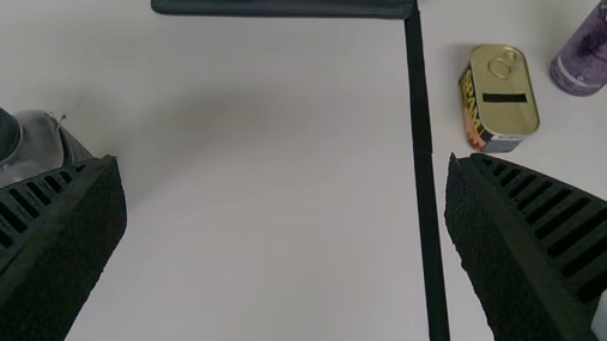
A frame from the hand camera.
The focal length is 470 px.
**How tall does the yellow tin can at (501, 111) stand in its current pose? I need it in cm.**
4.7 cm

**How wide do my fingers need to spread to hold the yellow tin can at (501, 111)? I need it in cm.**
6.4 cm

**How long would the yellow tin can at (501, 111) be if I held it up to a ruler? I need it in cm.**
10.7 cm

